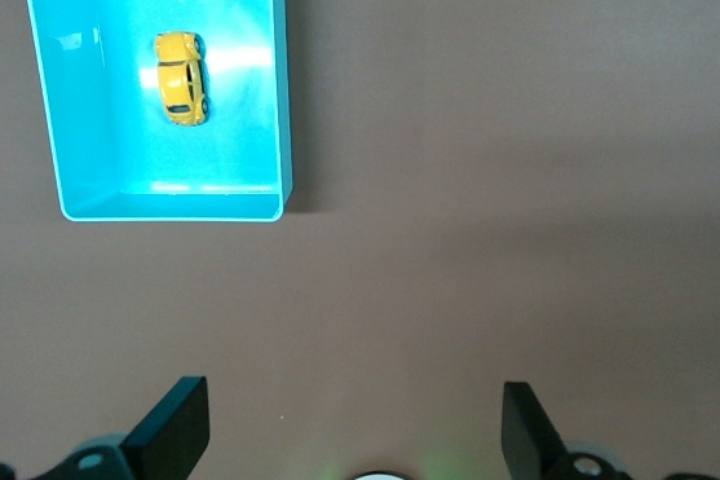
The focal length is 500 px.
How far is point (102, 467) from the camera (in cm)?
10.4
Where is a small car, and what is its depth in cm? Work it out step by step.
Position in the image: (181, 84)
Opposite edges: (176, 31), (186, 125)
Span in pixels = √((186 − 176)² + (125 − 31)²) = 95 px
Actual span ≈ 10.5 cm
Distance = focal length × actual span / span in pixels = 500 × 10.5 / 95 = 55.3 cm
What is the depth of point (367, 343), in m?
0.67
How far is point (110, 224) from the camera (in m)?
0.64
